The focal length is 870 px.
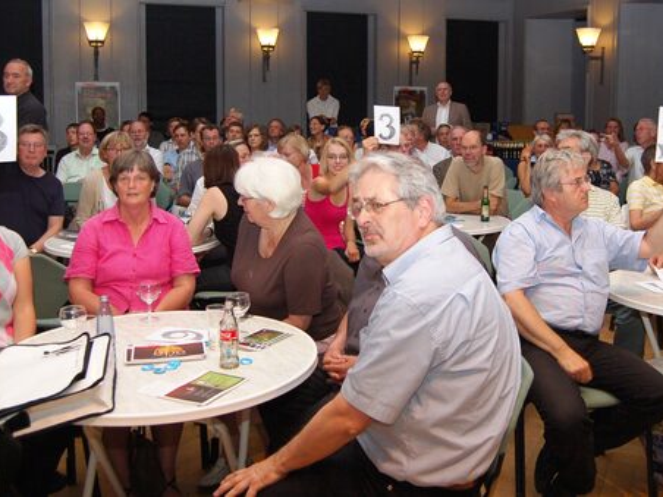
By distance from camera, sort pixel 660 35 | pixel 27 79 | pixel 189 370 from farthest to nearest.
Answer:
pixel 660 35
pixel 27 79
pixel 189 370

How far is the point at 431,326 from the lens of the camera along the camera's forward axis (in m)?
2.16

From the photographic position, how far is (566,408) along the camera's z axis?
3180 millimetres

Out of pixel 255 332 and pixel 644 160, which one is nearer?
pixel 255 332

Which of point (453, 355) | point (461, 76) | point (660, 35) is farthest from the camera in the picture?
point (461, 76)

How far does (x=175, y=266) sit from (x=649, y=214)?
3046 mm

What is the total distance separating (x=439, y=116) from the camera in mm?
12434

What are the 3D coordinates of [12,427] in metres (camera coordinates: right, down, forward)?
(-0.86, 0.48, 2.39)

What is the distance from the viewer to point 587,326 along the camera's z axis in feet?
11.7

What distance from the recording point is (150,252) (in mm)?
3805

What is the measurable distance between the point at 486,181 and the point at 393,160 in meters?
4.57

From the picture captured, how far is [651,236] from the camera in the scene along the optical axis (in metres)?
3.73

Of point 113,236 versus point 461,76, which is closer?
point 113,236

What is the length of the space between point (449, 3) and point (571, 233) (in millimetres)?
12256

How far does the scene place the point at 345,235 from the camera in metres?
6.05

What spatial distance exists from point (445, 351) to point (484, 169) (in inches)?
193

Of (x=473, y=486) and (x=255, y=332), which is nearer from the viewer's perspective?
(x=473, y=486)

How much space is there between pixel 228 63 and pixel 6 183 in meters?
9.27

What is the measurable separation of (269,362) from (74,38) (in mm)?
11988

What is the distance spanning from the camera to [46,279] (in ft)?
13.2

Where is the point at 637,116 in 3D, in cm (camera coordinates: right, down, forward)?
(454, -196, 1278)

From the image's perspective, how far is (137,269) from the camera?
3785 mm

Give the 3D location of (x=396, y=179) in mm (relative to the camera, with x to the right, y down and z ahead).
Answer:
(180, -190, 2393)
